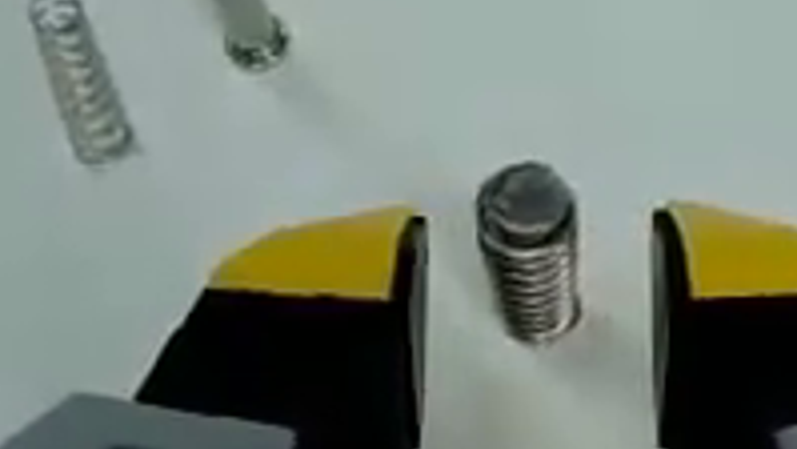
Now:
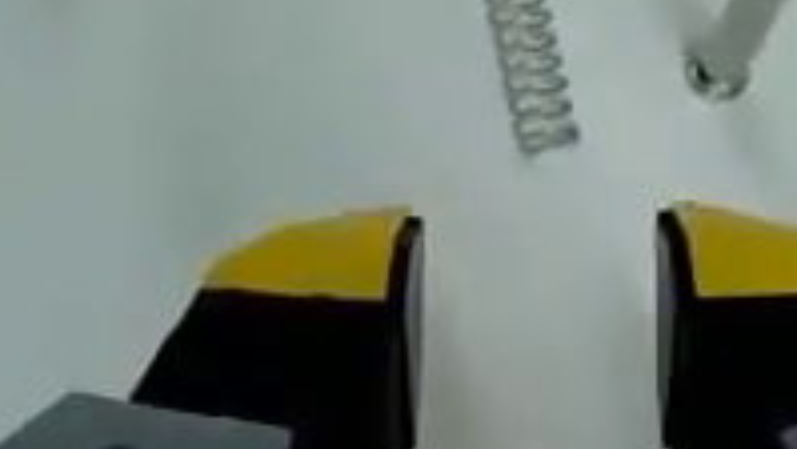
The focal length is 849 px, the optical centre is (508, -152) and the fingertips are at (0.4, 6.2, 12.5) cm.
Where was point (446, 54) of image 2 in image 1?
[20, 105]
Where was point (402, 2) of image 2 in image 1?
out of view
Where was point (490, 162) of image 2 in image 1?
[69, 183]
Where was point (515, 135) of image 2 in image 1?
[79, 154]
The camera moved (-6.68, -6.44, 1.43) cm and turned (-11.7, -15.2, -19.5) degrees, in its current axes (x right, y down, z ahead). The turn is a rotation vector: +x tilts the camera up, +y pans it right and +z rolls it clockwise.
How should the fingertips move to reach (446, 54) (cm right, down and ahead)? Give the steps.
Match in image 1: (20, 105)
Lens distortion: noticeable, but triangulation still works here
Without the rotation = (20, 105) rotated by (11.7, 15.2, 19.5) degrees = (268, -209)
Disparity in y = -209 - 54 = -263 px
Pixels from centre = -209 - (-152) = -57 px
Depth = (focal length * move down - pixels from centre * move ahead) / disparity = (849 * (-6.44) - (-57) * 1.43) / (-263) = (-5467.56 - (-81.51)) / (-263) = -5386.05 / (-263) = 20.5 cm
Right of the camera = (x - centre x) * depth / focal length = (446 - 508) * 20.5 / 849 = -1.5 cm
Down from the camera = (y - centre y) * depth / focal length = (54 - (-152)) * 20.5 / 849 = 5.0 cm
From the fingertips = (right, down, depth) - fingertips = (-1.5, 5.0, 20.5) - (0.4, 6.2, 12.5) = (-1.9, -1.2, 8.0) cm
Between the fingers? no
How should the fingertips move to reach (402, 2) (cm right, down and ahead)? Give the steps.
Match in image 1: out of view, so can't triangulate
Depth by eye ≈ 22.1 cm
Right of the camera = (x - centre x) * depth / focal length = (402 - 508) * 22.1 / 849 = -2.8 cm
Down from the camera = (y - centre y) * depth / focal length = (2 - (-152)) * 22.1 / 849 = 4.0 cm
From the fingertips = (right, down, depth) - fingertips = (-2.8, 4.0, 22.1) - (0.4, 6.2, 12.5) = (-3.2, -2.2, 9.6) cm
Between the fingers? no
